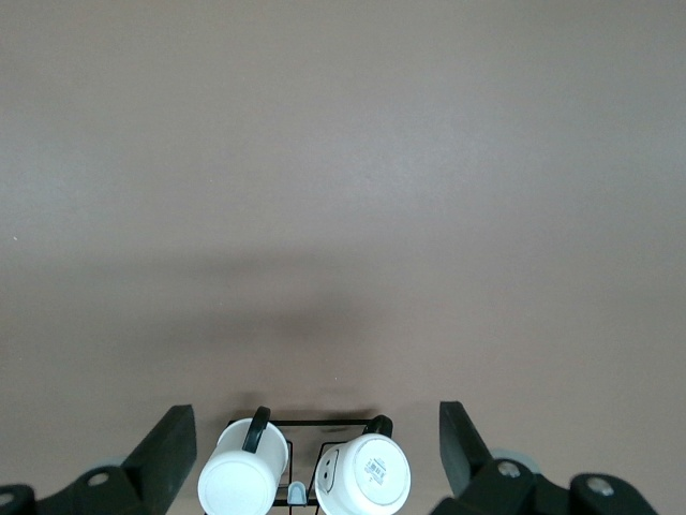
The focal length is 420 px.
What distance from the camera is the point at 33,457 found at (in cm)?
60.3

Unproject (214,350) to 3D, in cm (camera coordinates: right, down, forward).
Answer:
(-18.6, 13.0, 58.9)

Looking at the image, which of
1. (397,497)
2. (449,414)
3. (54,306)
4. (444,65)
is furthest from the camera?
(54,306)

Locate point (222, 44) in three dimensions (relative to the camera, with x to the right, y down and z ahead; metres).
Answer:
(-0.159, -0.277, 0.532)

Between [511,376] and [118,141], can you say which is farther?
[511,376]

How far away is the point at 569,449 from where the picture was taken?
24.24 inches

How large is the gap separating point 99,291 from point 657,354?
80.3 cm

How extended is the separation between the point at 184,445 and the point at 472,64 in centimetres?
55.5

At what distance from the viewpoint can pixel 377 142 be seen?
1.809 ft

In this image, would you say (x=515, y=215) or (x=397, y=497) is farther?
(x=515, y=215)

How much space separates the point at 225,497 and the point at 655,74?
738 mm

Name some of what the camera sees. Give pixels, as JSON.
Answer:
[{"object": "rack", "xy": [311, 456]}]

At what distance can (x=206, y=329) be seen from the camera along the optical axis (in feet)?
1.92

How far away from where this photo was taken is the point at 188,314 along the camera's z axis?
0.58m

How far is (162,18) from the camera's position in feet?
1.73

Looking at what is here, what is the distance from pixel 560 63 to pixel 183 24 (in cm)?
49.1

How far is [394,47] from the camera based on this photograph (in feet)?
1.75

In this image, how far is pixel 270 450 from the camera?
49.2 centimetres
